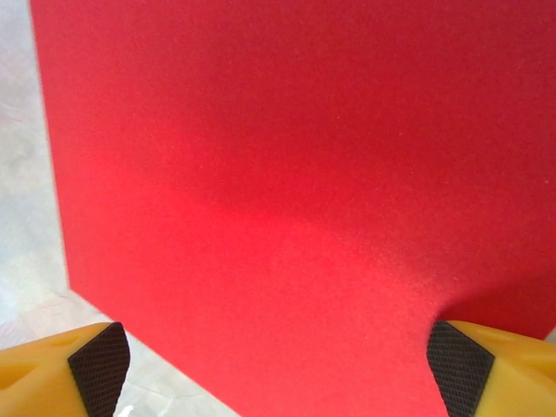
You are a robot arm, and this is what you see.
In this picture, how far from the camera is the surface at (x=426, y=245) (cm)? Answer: 8.4 cm
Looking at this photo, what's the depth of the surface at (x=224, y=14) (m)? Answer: 0.088 m
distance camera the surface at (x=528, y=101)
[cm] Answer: 6.4 cm
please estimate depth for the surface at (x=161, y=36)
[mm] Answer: 101 mm
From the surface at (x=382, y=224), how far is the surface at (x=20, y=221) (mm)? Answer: 210 mm
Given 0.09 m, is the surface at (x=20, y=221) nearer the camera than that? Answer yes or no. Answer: no
